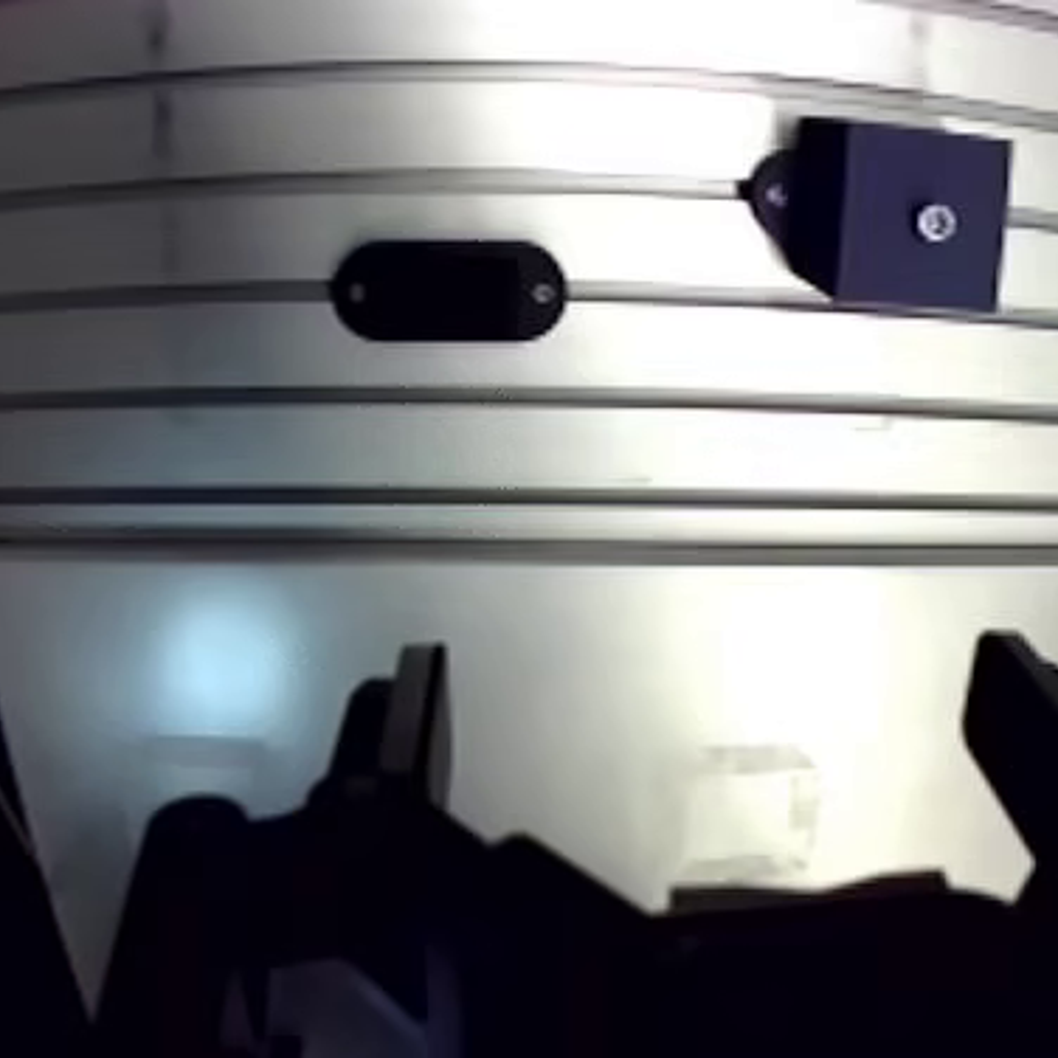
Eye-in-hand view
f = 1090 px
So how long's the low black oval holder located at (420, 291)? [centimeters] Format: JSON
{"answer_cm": 10.5}
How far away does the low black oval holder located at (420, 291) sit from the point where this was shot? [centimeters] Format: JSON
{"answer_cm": 45.9}
